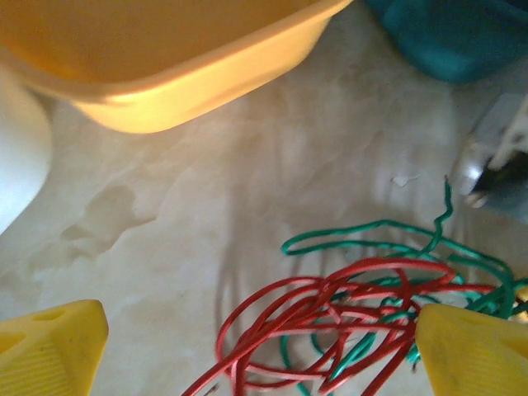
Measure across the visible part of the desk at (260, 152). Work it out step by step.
Actual span ≈ 24.6 cm
Opposite edges: (19, 314), (399, 60)
Apparent span = √((399 - 19)² + (314 - 60)²) = 457 px
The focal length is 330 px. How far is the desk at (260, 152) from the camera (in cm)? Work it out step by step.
Distance from the camera = focal length × actual span / apparent span = 330 × 24.6 / 457 = 17.8 cm
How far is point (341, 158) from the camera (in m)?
0.181
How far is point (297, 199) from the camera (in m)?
0.174
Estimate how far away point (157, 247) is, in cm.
16.2
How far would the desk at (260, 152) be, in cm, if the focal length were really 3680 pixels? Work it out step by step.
Distance from the camera = focal length × actual span / apparent span = 3680 × 24.6 / 457 = 198.1 cm
